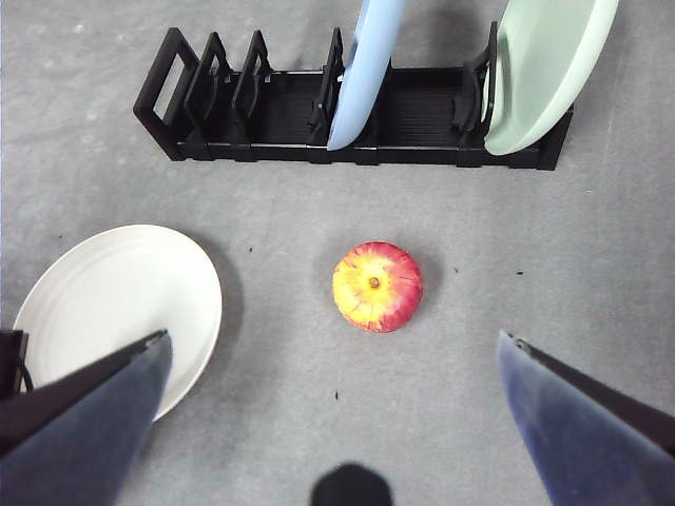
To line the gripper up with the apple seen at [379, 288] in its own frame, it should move 1.0 inches to the right and 3.3 inches down.
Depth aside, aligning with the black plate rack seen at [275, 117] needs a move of 3.0 inches to the left and 0.8 inches up.
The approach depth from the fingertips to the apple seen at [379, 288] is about 8.3 inches.
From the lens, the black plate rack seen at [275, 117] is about 20.7 inches away.
